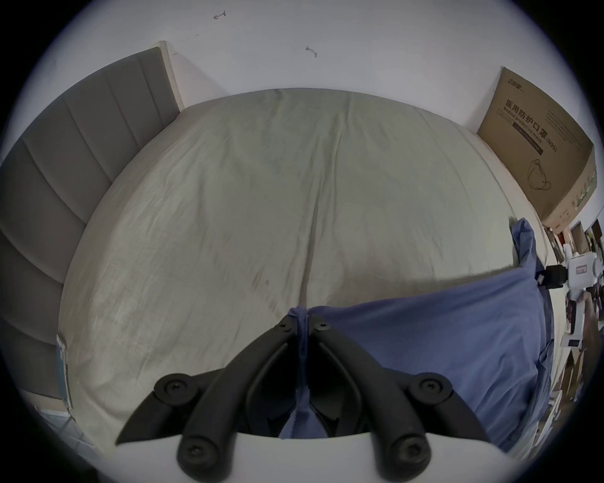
Q: Does the surface at (415, 164) sit beyond the 12 cm mark from the camera?
A: yes
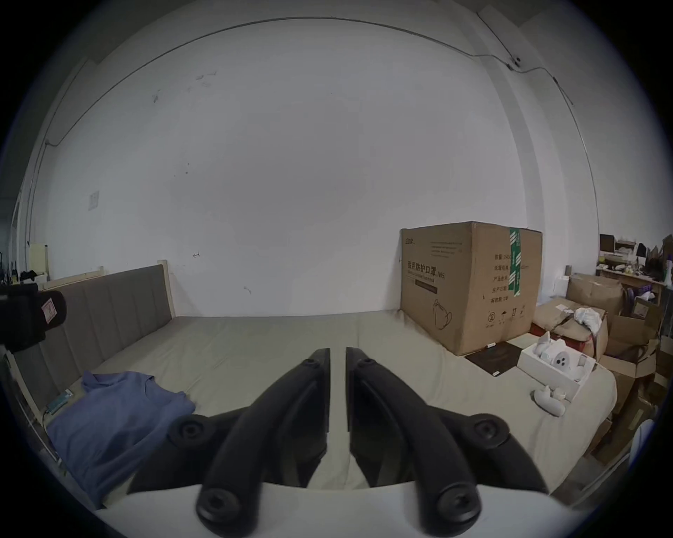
Q: Does the surface at (405, 211) sit beyond the 46 cm mark from the camera?
A: yes
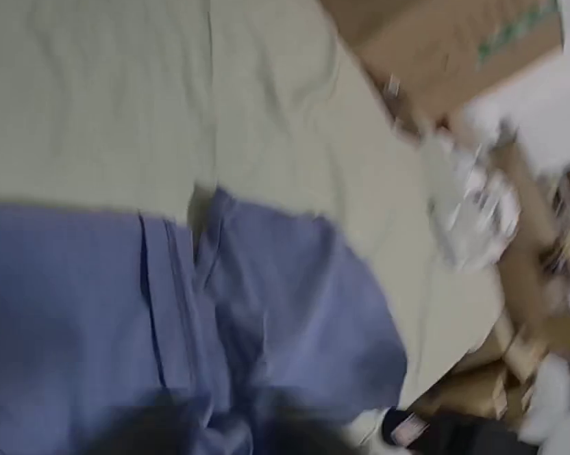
Q: Does the surface at (372, 230) sit beyond the 40 cm mark from the camera?
A: yes
